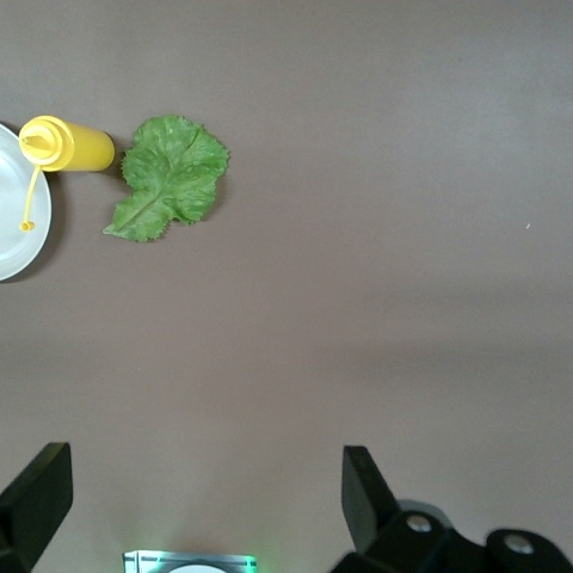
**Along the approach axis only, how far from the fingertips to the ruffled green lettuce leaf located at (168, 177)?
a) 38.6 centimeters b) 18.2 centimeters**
a) 38.6 centimeters

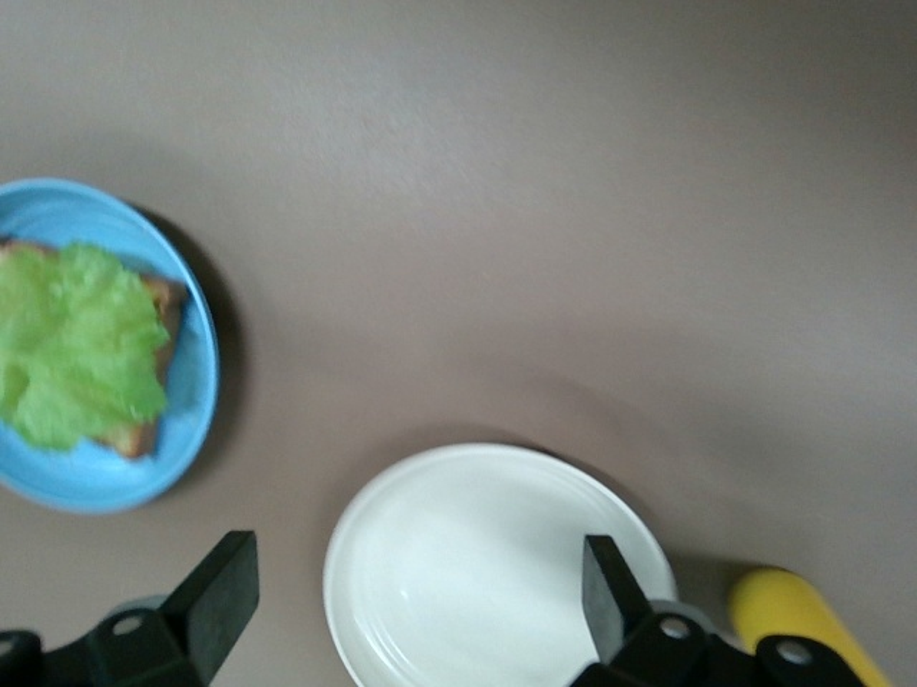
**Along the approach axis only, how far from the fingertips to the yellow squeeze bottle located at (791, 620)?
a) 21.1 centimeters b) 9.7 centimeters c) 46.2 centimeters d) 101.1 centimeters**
b) 9.7 centimeters

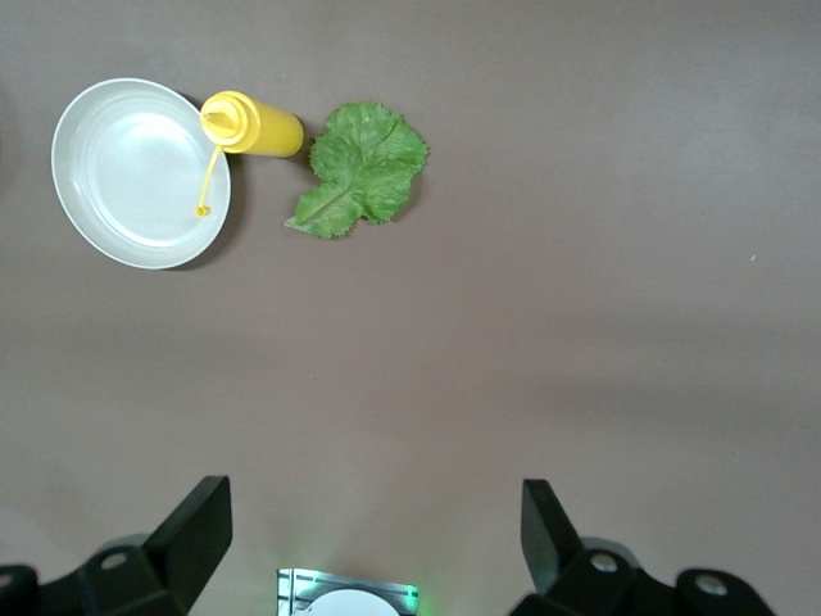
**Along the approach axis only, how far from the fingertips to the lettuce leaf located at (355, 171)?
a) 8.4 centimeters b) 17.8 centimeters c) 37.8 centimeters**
c) 37.8 centimeters

